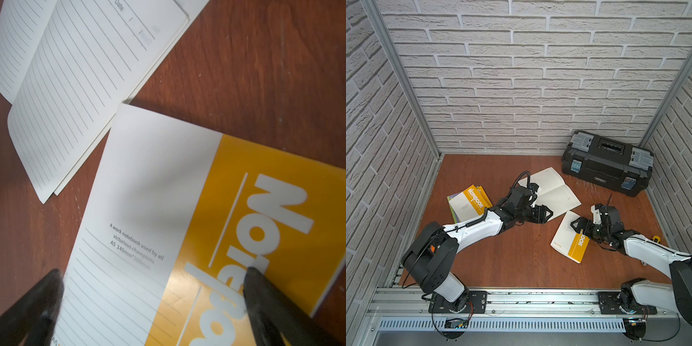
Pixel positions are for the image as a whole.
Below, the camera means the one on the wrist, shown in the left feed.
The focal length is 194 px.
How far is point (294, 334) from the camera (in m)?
0.064
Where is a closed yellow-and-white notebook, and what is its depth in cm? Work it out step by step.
Position in the image: (186, 194)
Endpoints: (81, 222), (325, 295)
Size in the image = sqrt((325 - 81)**2 + (295 - 222)**2) = 255 px
True size ~ 16.0 cm
Distance from the camera = focal length * true size / size in the image = 194 * 16.0 / 255 = 12.2 cm
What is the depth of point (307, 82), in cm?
8.3
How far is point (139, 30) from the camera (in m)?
0.131
